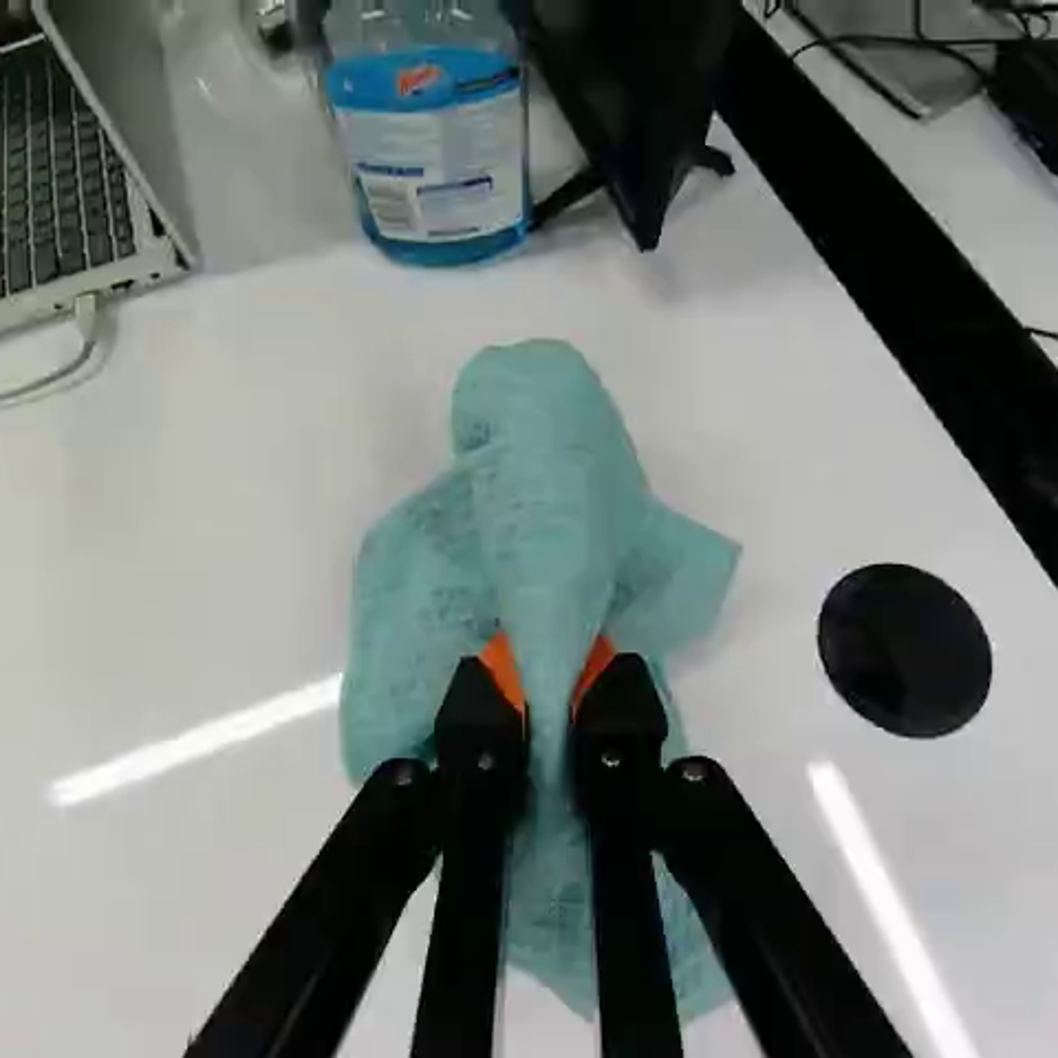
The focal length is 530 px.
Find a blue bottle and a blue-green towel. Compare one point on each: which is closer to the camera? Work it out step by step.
Blue bottle: at (426, 93), depth ≈ 25.1 cm
Blue-green towel: at (543, 538), depth ≈ 15.9 cm
Compare the depths: 15.9 < 25.1
Answer: blue-green towel
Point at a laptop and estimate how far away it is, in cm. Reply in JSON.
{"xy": [25, 177], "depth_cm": 34.7}
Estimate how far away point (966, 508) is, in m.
0.298
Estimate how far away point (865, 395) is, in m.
0.320
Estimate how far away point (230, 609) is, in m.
0.275
